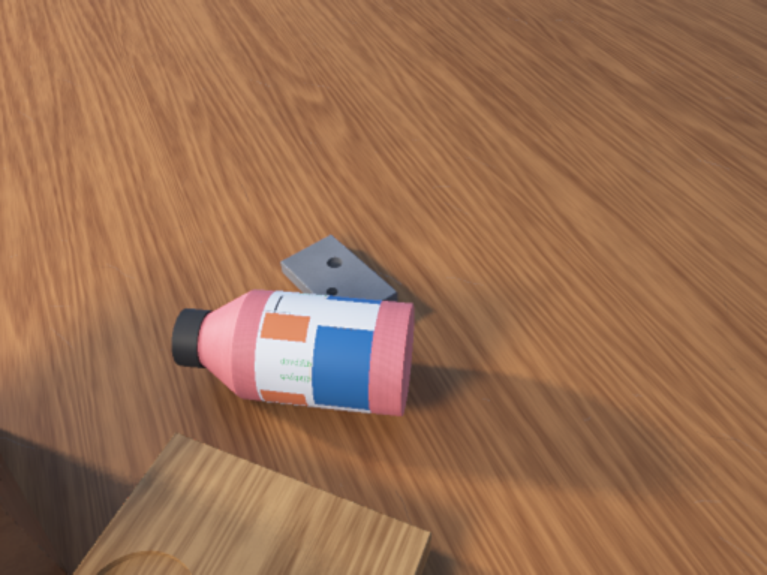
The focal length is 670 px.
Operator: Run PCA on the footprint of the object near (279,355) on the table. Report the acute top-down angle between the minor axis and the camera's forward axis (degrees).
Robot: 8
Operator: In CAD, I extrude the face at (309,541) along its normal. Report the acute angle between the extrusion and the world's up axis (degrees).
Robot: 0
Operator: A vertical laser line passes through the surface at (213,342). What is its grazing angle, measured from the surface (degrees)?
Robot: 40
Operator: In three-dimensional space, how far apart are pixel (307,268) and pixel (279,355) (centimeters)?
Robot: 10.2
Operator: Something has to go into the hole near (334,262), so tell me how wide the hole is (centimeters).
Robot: 1.0
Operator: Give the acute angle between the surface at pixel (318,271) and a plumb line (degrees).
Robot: 89
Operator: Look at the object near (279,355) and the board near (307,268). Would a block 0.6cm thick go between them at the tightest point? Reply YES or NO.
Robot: YES
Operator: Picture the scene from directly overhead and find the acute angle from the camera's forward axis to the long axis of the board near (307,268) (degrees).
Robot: 37
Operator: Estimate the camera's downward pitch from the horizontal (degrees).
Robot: 46
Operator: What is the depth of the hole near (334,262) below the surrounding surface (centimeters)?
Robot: 0.5
